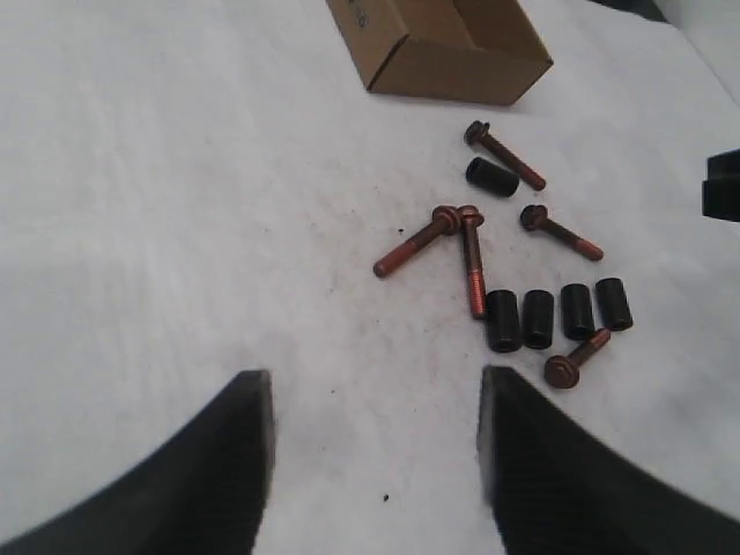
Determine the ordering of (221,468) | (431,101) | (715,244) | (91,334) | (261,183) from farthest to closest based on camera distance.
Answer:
1. (715,244)
2. (431,101)
3. (261,183)
4. (91,334)
5. (221,468)

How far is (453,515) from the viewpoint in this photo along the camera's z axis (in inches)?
10.78

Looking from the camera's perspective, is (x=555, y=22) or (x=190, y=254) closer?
(x=190, y=254)

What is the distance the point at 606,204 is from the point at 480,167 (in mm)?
153

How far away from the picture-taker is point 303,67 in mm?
380

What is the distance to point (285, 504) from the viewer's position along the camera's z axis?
0.239m

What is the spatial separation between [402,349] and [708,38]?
28.47 inches

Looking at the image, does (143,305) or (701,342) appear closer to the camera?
(143,305)

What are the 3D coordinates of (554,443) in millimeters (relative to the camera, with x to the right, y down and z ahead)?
(29, 28, 86)

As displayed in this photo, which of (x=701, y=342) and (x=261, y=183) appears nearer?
(x=261, y=183)

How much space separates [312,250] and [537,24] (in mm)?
416

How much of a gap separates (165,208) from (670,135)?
54.6 centimetres

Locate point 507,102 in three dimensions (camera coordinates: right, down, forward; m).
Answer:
(0.120, -0.128, 0.471)

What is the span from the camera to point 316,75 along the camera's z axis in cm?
38.2

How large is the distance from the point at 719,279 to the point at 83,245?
51.2 cm

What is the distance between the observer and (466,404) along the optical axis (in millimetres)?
310

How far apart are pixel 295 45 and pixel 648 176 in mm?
357

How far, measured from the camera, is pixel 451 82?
1.377 ft

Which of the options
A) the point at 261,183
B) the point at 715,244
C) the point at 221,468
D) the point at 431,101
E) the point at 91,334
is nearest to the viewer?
the point at 221,468

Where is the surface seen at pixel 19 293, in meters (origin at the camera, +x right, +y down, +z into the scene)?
(-0.137, 0.014, 0.229)

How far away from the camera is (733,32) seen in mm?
738

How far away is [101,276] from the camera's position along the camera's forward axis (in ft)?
0.814

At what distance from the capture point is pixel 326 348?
284 millimetres
